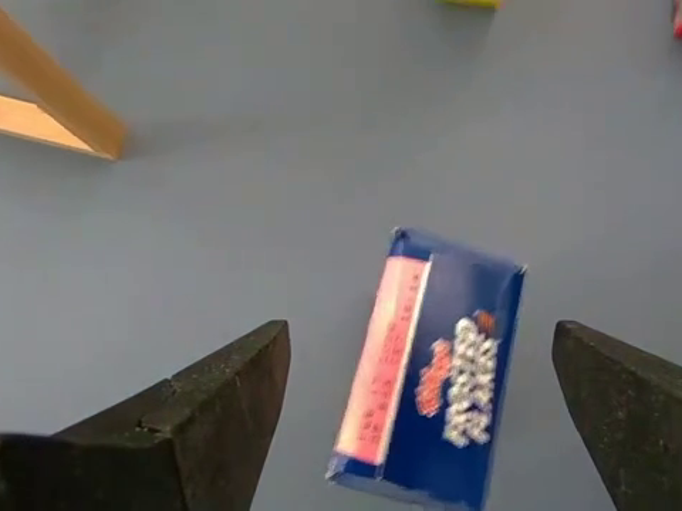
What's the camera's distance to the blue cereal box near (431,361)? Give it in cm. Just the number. 12.4
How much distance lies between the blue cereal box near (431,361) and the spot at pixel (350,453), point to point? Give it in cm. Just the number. 3.2
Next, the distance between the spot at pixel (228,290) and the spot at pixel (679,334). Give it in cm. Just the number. 26.4
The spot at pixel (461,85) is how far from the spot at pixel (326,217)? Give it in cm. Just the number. 12.5
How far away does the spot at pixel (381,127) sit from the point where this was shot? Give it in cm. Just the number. 28.8
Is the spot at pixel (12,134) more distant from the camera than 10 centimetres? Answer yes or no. Yes.
